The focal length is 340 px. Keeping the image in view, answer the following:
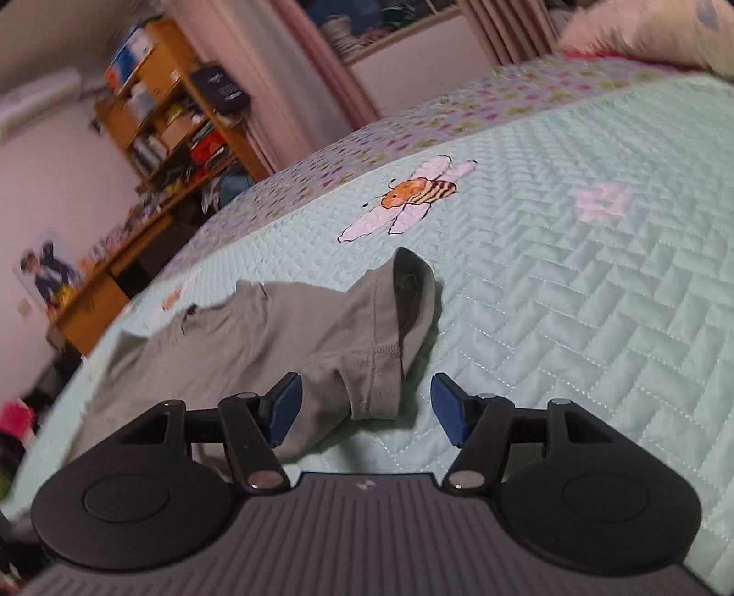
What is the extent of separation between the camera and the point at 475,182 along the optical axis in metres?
0.308

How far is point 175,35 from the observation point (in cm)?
152.4

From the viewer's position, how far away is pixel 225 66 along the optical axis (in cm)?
177.6

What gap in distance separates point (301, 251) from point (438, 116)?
1.681 feet

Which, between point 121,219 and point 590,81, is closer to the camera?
point 590,81

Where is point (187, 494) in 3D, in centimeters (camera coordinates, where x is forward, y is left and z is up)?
(4.7, 3.2, -3.5)

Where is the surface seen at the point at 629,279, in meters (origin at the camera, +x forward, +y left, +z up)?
(0.133, -0.128, 0.009)

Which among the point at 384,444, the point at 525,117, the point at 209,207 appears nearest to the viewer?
the point at 384,444

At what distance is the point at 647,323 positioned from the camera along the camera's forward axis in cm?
11.1

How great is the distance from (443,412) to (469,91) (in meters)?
0.968

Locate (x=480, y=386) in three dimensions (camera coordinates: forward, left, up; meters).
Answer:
(0.143, -0.050, -0.039)

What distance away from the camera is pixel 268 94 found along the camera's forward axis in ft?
6.129

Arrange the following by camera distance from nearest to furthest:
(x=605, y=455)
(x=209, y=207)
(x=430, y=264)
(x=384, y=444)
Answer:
(x=605, y=455) < (x=384, y=444) < (x=430, y=264) < (x=209, y=207)

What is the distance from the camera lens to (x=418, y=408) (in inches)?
5.99

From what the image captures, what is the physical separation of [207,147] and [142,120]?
643 mm

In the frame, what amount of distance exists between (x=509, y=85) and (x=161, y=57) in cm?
214.3

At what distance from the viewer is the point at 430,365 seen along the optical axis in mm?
168

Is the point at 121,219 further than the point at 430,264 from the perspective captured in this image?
Yes

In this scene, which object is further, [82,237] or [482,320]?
[82,237]

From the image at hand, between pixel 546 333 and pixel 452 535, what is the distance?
124 millimetres

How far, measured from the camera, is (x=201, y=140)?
186.7 cm

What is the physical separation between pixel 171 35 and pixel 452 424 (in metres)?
2.655

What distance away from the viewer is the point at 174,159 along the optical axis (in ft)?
6.795
